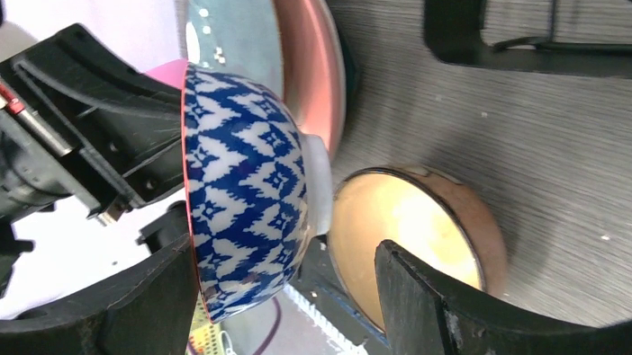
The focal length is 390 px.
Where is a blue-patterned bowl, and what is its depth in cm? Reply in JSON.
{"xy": [257, 167], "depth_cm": 13.4}
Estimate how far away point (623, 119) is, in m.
0.19
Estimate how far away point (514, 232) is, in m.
0.25
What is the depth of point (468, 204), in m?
0.22
